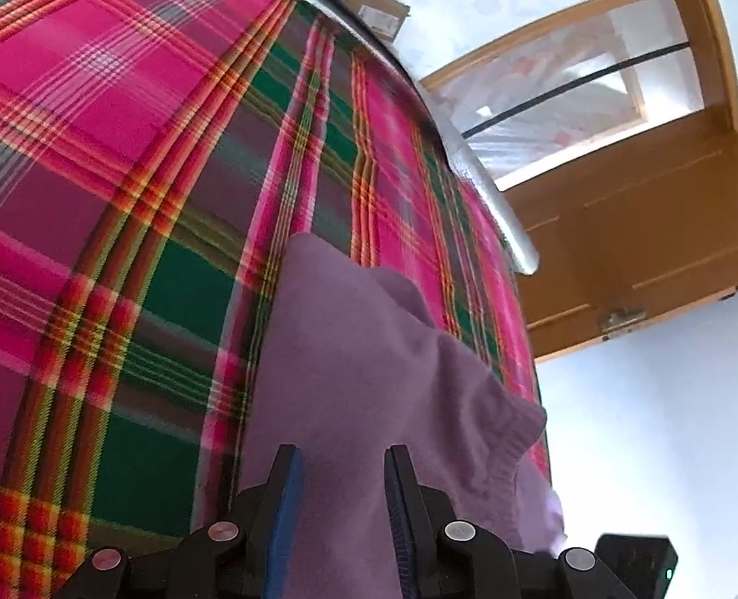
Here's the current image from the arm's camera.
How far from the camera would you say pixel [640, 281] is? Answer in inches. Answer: Depth: 45.9 inches.
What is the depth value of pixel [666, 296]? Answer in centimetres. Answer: Pixel [666, 296] sits about 106.7 centimetres away.
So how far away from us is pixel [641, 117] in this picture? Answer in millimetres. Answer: I'd say 1525 millimetres.
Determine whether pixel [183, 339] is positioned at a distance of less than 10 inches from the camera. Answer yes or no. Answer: Yes.
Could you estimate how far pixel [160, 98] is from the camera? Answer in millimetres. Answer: It's 169 millimetres away.
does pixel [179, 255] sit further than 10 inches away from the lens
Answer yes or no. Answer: No.
